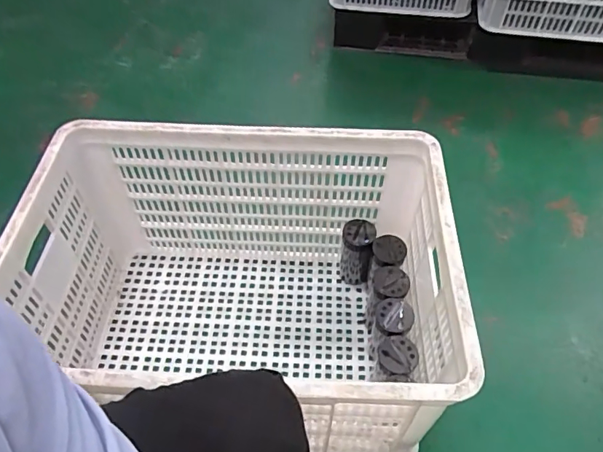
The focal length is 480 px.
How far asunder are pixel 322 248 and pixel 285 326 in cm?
17.8

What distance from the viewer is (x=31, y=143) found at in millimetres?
1218

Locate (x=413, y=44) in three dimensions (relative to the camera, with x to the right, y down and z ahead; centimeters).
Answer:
(31.7, -51.6, 135.9)

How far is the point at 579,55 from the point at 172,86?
1075 mm

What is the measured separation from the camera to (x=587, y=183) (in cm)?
111.3

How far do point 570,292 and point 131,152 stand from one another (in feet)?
2.832

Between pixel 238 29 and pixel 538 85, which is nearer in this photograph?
pixel 538 85

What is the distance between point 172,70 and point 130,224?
55.7 centimetres

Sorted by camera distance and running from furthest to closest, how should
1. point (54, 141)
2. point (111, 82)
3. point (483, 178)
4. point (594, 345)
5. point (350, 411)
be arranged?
point (111, 82) > point (483, 178) > point (594, 345) > point (54, 141) > point (350, 411)

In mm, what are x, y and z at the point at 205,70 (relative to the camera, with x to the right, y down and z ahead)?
(-257, -417, 1284)

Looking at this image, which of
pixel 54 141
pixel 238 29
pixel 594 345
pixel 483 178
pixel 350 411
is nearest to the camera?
pixel 350 411

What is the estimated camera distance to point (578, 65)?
1.297m

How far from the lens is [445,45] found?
1345 millimetres

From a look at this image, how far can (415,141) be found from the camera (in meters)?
0.740

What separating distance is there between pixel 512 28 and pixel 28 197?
1.146 m

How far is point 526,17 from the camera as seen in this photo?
116.7 centimetres

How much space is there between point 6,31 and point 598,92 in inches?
59.23

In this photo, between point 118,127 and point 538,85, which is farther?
point 538,85

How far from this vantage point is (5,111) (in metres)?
1.202

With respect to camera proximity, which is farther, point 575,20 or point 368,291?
point 575,20

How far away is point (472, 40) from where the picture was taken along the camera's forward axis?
1.263m

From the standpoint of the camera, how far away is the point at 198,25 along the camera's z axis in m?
1.492

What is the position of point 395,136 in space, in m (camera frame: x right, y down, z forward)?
(0.146, -0.139, 0.747)
